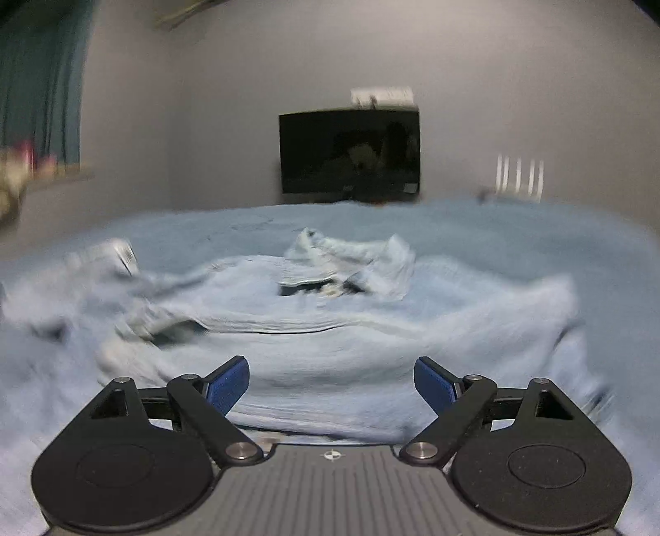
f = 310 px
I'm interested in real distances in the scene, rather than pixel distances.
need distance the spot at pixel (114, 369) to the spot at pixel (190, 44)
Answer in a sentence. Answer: Going straight from the spot at pixel (114, 369) to the spot at pixel (190, 44) covers 2.97 m.
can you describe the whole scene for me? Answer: a pale blue denim-looking garment is lying on a blue-grey covered surface, with a black and grey gripper with blue pads in front of it. behind it there's a dark screen against a plain grey wall, with a white item on top of the screen and some white prongs off to the right. a teal curtain hangs at the left.
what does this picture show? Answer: a robot gripper facing a light blue garment spread on a blue-grey surface, with a dark screen and a grey wall behind it.
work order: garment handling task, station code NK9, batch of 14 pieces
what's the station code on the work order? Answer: NK9
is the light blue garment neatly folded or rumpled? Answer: rumpled
